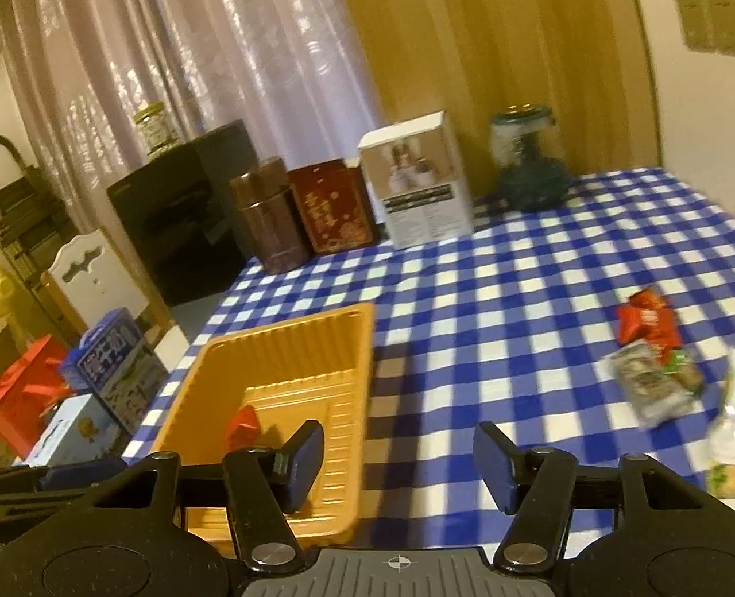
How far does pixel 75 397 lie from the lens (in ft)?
2.732

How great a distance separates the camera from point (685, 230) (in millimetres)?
469

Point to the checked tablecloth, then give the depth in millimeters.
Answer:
(515, 321), 447 millimeters

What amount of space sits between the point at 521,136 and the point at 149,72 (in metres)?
1.616

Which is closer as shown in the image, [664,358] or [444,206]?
[664,358]

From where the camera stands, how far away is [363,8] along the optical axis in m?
0.614

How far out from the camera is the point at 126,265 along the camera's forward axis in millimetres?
1520

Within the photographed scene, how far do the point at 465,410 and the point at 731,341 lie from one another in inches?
10.74

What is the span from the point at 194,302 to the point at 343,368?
0.758 m

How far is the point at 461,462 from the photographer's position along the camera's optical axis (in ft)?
1.044

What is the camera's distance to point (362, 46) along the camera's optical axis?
652mm

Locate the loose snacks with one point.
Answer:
[653, 384]

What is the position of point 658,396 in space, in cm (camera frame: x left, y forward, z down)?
(-22.5, 27.1, 7.3)

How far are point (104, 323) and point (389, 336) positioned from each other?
0.787 meters

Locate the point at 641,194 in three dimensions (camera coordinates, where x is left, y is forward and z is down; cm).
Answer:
(-44.9, 59.4, -18.2)

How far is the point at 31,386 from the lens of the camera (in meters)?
0.898

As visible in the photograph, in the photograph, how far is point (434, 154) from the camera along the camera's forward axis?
1.973ft

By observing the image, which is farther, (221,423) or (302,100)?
(302,100)

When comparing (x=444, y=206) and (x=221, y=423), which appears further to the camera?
(x=444, y=206)
